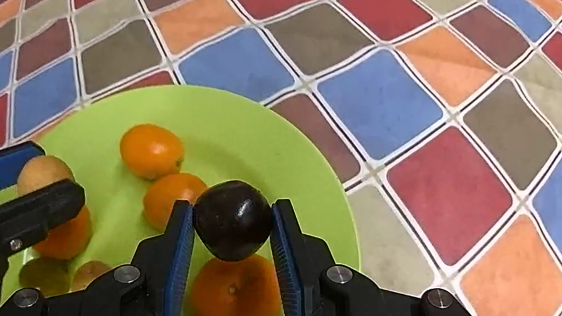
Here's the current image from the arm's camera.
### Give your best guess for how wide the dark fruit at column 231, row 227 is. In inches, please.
1.1in.

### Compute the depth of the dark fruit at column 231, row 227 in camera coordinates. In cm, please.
11.2cm.

